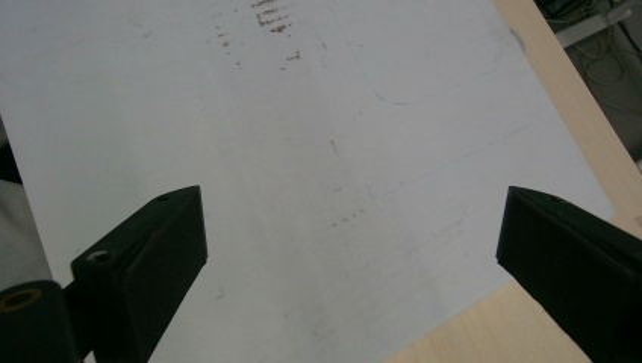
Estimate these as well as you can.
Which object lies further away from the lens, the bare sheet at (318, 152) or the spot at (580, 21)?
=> The spot at (580, 21), it's more distant.
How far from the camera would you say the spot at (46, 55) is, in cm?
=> It's 27.0 centimetres away.
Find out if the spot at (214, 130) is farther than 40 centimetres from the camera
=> no
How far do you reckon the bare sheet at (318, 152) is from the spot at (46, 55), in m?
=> Looks like 0.240 metres.
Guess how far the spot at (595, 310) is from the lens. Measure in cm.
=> Maybe 6.6 centimetres.
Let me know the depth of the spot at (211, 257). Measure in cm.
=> It's 25.9 centimetres away.
